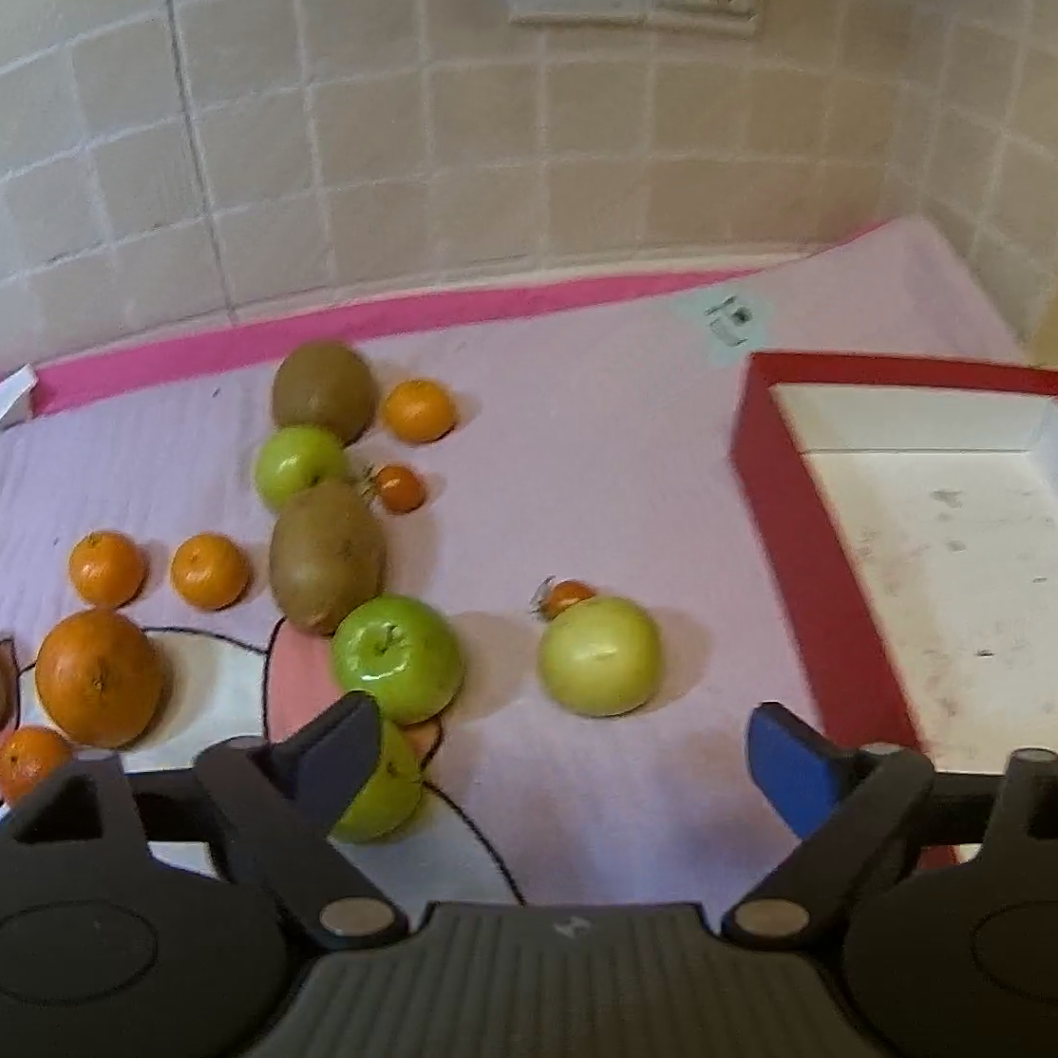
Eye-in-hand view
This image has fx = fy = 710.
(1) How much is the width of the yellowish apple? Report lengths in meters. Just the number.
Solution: 0.048
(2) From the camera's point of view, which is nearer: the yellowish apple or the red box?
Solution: yellowish apple
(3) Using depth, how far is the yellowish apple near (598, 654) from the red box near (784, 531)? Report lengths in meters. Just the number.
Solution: 0.108
